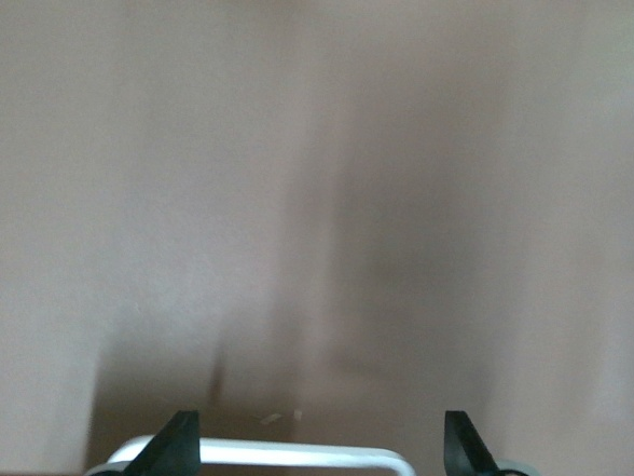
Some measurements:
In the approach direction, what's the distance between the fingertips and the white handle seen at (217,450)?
The white handle seen at (217,450): 3.2 inches.
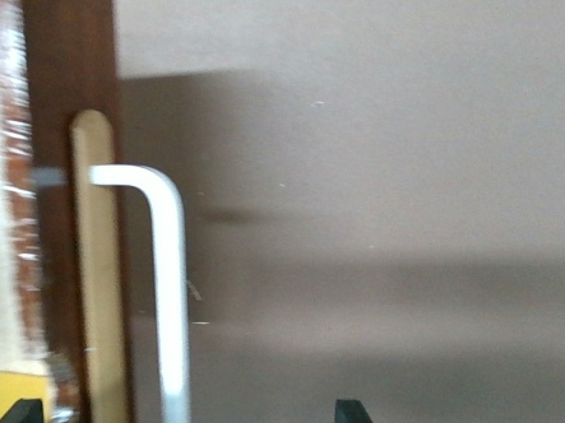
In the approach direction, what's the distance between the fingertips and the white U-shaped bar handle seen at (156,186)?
The white U-shaped bar handle seen at (156,186): 0.5 inches.
